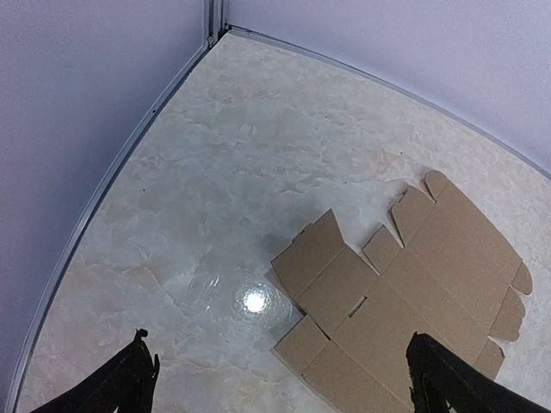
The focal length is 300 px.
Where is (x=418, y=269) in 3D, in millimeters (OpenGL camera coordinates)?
(169, -74, -329)

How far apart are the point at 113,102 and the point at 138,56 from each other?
6.9cm

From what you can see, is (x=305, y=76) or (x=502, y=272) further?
(x=305, y=76)

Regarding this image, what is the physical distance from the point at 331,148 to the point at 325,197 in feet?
0.241

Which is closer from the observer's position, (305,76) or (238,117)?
(238,117)

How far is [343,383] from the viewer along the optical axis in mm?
266

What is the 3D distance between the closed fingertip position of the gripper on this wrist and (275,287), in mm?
207

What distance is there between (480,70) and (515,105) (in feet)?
0.338

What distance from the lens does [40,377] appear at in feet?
0.702

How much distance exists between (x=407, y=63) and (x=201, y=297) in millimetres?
468

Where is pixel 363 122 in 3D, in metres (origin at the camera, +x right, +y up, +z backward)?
(0.125, 0.121, -0.413)

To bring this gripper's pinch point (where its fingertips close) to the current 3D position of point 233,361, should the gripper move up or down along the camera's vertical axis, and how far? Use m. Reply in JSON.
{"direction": "down", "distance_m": 0.096}

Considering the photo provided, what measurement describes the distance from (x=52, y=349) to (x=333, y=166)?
1.277 ft

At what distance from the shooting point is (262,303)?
0.290 metres

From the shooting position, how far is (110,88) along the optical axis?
0.299m

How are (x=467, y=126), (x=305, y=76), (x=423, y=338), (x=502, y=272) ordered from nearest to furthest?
(x=423, y=338)
(x=502, y=272)
(x=305, y=76)
(x=467, y=126)

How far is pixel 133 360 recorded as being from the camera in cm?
8.2

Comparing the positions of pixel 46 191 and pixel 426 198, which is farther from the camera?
pixel 426 198

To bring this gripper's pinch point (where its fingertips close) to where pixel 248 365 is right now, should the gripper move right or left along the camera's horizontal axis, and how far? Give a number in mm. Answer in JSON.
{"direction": "left", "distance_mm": 28}

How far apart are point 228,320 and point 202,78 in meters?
0.329

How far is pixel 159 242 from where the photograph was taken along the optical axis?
300 millimetres

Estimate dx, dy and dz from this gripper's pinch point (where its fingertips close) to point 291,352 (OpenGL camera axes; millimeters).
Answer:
(13, -91, -179)

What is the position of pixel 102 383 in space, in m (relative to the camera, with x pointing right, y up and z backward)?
(-0.047, -0.048, -0.063)

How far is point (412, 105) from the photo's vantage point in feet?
1.483

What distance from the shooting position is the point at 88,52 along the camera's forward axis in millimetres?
235

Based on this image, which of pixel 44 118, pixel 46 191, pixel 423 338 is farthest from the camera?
pixel 46 191

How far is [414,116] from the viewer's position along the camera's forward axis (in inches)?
17.34
